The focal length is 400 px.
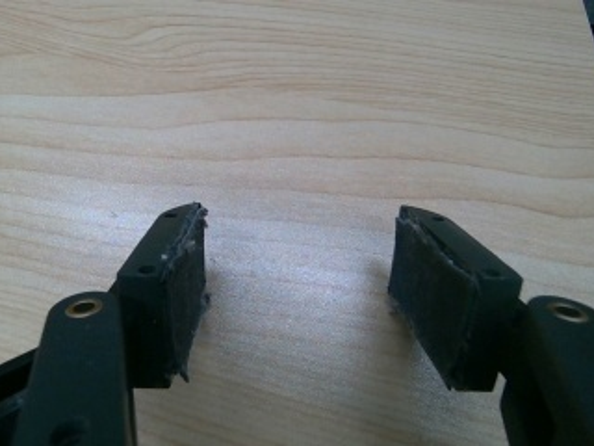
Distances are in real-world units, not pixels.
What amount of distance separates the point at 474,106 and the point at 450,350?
10.4cm

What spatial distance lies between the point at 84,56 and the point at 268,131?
7.9 cm

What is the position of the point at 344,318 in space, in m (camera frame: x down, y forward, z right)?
(0.025, 0.106, 0.012)

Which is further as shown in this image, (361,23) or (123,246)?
(361,23)

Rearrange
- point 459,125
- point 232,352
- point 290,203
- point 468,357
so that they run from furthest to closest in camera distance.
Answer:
point 459,125 → point 290,203 → point 232,352 → point 468,357

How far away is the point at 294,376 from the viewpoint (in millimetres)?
98

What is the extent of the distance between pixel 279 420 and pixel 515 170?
4.15 inches

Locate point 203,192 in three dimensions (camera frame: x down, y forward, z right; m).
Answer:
(-0.009, 0.121, -0.029)

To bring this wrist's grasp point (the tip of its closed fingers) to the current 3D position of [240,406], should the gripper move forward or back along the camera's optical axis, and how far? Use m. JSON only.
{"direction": "back", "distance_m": 0.020}

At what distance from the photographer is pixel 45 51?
0.147 metres

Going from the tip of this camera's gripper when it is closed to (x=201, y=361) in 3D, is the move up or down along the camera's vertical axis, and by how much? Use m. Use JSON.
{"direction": "down", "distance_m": 0.027}

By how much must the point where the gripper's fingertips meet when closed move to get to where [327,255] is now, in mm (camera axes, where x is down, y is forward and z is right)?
(3, 1, 8)

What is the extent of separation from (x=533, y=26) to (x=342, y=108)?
9.6cm

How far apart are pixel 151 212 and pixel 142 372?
2.28 inches

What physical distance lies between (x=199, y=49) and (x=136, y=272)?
116mm

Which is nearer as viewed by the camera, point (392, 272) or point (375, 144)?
point (392, 272)

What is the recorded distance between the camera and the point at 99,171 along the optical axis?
0.122 m

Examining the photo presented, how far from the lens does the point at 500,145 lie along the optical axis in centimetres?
13.9

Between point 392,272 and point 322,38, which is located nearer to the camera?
point 392,272

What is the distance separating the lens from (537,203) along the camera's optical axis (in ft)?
0.422

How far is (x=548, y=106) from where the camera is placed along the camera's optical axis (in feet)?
0.491

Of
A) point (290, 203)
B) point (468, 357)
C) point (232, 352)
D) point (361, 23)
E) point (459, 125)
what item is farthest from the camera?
point (361, 23)

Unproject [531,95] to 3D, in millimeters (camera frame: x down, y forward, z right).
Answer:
(-46, 152, 85)

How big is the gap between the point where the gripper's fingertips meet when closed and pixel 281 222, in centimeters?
1.0

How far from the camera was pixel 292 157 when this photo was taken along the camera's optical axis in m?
0.130

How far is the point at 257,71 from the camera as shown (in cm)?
14.8

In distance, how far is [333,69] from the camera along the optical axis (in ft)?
0.498
